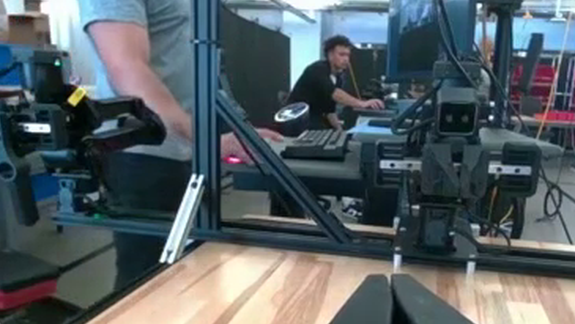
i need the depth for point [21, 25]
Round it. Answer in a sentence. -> Point [21, 25] sits about 3.7 meters away.
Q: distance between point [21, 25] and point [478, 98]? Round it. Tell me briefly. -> Roughly 3.7 meters.
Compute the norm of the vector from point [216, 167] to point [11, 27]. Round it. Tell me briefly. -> Around 3.4 meters, point to point.
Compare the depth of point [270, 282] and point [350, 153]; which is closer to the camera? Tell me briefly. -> Closer: point [270, 282]
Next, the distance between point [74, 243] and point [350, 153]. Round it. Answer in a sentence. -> I'd say 2.5 meters.
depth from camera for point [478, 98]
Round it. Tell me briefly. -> Around 0.6 meters.
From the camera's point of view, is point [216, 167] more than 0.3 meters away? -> Yes
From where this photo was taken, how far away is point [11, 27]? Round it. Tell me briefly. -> 3.6 meters, roughly.
